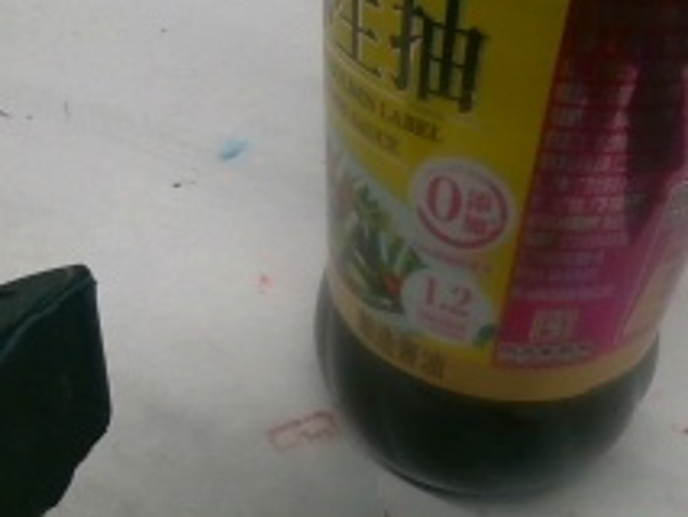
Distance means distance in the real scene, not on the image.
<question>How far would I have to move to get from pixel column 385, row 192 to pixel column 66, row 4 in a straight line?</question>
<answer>Approx. 25.3cm</answer>
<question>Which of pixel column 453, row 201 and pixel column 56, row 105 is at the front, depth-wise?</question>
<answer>Pixel column 453, row 201</answer>
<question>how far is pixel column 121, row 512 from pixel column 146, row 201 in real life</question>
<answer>Approx. 9.4cm</answer>
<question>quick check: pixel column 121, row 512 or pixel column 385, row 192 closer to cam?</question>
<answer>Pixel column 385, row 192</answer>
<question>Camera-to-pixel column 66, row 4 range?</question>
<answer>Approx. 29.8cm</answer>
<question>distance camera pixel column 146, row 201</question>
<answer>Approx. 19.7cm</answer>
